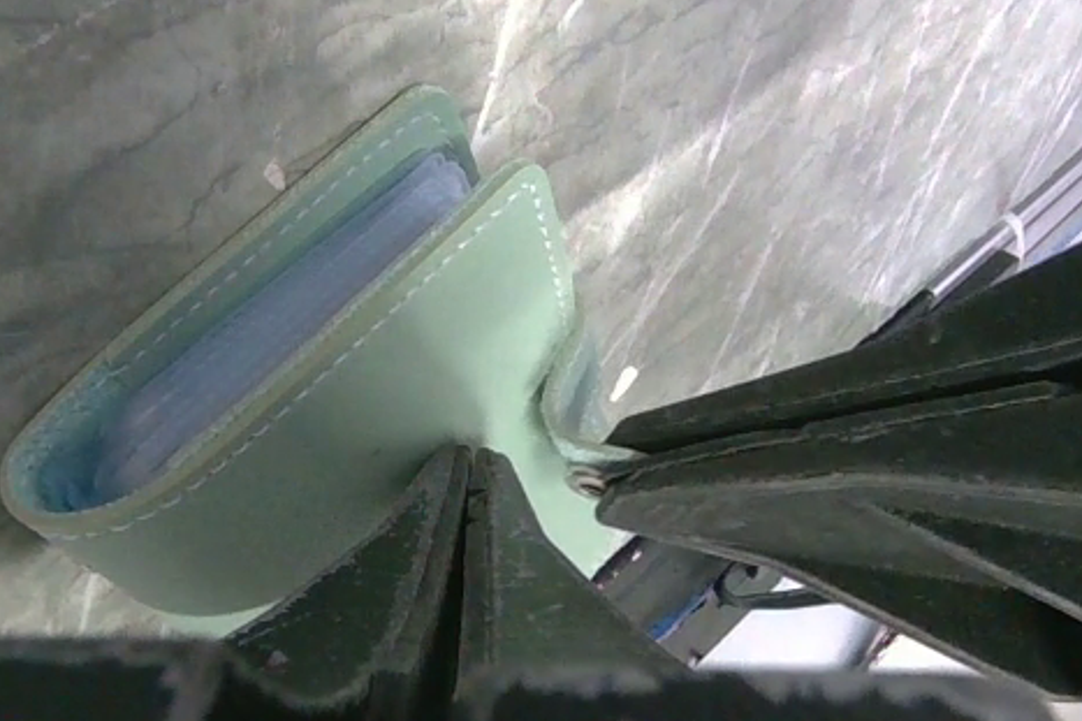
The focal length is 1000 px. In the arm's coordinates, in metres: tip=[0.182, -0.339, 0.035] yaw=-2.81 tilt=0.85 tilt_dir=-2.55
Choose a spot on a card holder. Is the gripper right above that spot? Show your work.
Card holder: pixel (450, 360)
Where the gripper would land: (354, 384)
Gap right in the picture ≈ -0.003 m
Gap up in the picture ≈ 0.022 m
Picture right, in the arm's axes = (cos(yaw), sin(yaw)) = (cos(-2.81), sin(-2.81)) = (-0.946, -0.326)
Picture up, in the arm's axes = (-sin(yaw), cos(yaw)) = (0.326, -0.946)
Move = gap right × picture right + gap up × picture up = -0.003 × (-0.946, -0.326) + 0.022 × (0.326, -0.946) = (0.010, -0.020) m
Target = tip + move = (0.182, -0.339) + (0.010, -0.020) = (0.192, -0.359) m
Length of the move = √(0.010² + (-0.020)²) = 0.022 m
Lined up (within 0.02 m)? 0.022 ≥ 0.02, so no
